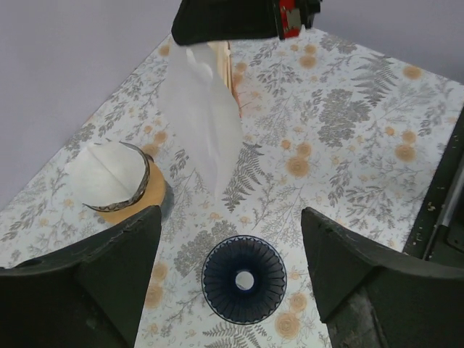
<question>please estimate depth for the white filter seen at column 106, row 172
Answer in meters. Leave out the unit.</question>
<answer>0.439</answer>
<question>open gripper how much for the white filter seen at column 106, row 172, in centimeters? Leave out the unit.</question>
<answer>10.8</answer>
